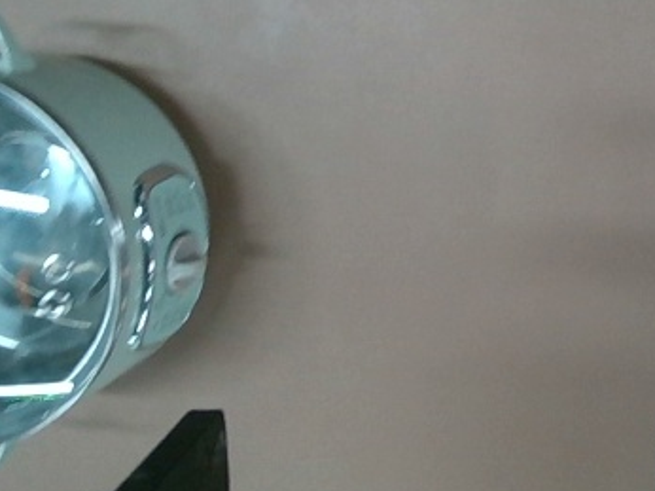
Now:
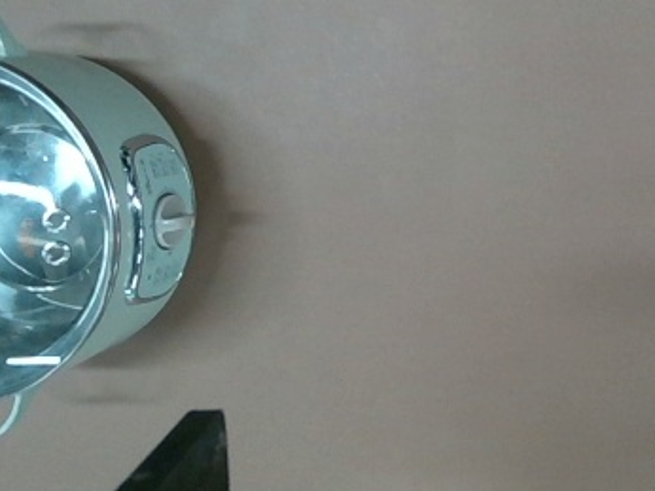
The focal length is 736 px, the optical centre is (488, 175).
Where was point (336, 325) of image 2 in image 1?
[349, 370]
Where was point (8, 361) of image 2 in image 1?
out of view
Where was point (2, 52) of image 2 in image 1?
[6, 64]
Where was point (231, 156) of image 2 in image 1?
[251, 182]
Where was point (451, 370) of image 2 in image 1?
[468, 429]
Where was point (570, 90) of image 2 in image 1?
[629, 148]
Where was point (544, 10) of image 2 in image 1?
[610, 59]
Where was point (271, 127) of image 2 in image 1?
[297, 155]
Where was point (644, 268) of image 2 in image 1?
out of view
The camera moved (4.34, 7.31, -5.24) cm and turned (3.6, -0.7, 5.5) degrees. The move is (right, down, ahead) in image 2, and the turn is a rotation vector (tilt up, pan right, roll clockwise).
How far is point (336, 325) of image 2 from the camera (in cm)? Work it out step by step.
Match in image 1: (349, 370)
Lens distortion: small
Without the rotation = (349, 370) rotated by (-3.6, 0.7, -5.5) degrees = (378, 432)
Disparity in y = 432 - 325 = 107 px
Pixels from centre = 432 - 175 = 257 px
Depth = (focal length · move down - pixels from centre · move ahead) / disparity = (736 · 7.31 - 257 · (-5.24)) / 107 = (5380.16 - (-1346.68)) / 107 = 6726.84 / 107 = 62.9 cm
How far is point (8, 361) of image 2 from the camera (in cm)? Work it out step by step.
Match in image 1: out of view, so can't triangulate
Depth ≈ 52.0 cm
